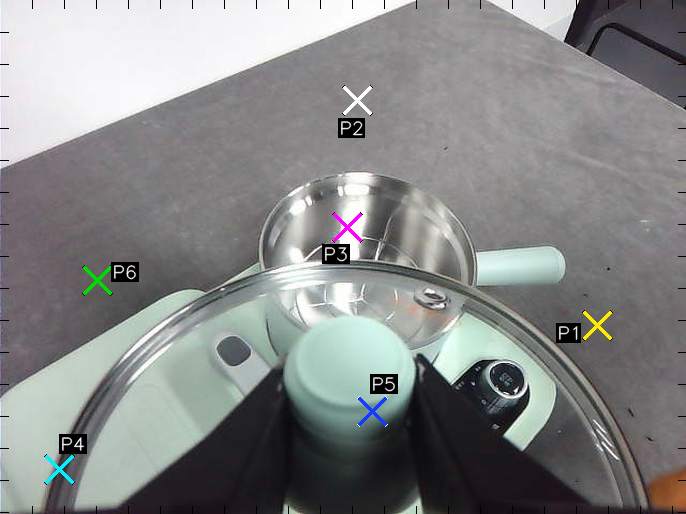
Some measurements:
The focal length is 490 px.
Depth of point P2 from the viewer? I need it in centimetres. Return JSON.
{"result_cm": 68}

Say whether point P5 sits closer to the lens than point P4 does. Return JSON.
{"result": true}

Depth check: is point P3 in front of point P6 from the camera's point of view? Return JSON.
{"result": true}

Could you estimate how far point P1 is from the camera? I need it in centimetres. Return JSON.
{"result_cm": 50}

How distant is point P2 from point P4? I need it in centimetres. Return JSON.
{"result_cm": 62}

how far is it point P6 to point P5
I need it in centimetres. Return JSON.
{"result_cm": 45}

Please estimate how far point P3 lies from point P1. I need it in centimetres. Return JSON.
{"result_cm": 29}

